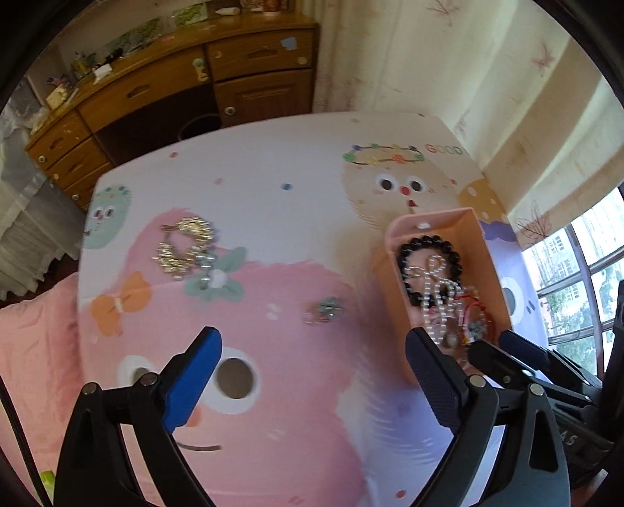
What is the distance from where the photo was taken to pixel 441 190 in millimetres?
296

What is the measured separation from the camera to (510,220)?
0.935 feet

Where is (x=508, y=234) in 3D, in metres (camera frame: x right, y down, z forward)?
(0.309, -0.047, 0.279)

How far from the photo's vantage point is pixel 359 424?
194 millimetres

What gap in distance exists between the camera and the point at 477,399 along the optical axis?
0.06m

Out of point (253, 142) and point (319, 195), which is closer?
point (319, 195)

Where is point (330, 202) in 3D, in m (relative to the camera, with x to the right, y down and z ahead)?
(0.024, -0.074, 0.277)

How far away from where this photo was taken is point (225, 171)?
0.947ft

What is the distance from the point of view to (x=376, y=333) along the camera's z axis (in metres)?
0.23

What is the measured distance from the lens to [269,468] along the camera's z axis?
0.17 m

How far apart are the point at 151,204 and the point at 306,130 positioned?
0.816 ft

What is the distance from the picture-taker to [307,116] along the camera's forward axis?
0.34 metres

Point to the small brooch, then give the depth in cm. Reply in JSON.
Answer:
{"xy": [324, 310], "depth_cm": 23.2}

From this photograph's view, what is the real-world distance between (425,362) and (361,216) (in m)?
0.21

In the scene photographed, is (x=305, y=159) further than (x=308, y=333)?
Yes

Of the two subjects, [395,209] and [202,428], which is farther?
[395,209]

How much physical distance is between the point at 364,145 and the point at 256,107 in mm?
619

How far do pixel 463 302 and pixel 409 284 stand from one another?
7.5 cm

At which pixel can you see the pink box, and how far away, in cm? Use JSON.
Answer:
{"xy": [484, 250], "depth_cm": 22.0}

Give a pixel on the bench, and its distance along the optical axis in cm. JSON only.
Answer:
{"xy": [273, 218], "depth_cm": 26.6}
